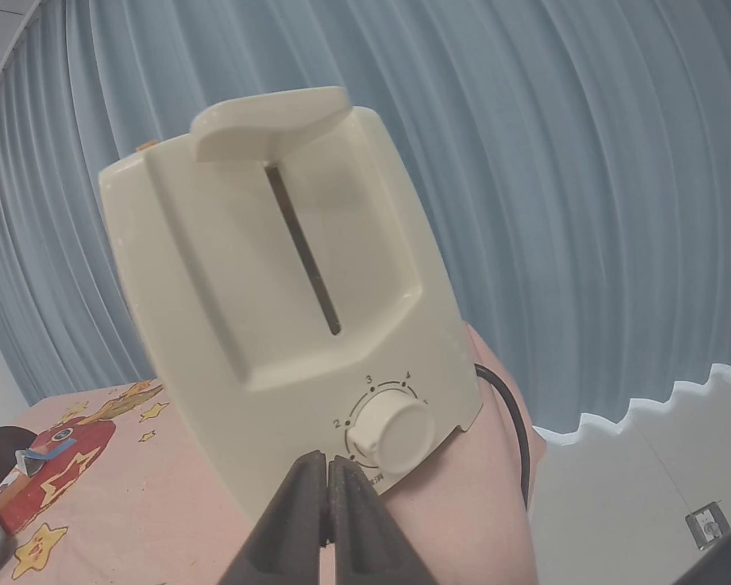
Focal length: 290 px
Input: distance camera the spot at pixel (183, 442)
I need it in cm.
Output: 19.7 cm
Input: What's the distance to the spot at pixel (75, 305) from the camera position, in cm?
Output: 107.4 cm
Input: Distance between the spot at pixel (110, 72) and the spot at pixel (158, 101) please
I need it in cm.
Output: 33.9 cm
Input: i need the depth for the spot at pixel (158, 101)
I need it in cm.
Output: 70.4 cm
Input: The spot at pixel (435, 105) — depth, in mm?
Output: 626 mm
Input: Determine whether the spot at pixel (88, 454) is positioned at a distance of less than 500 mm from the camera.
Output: yes
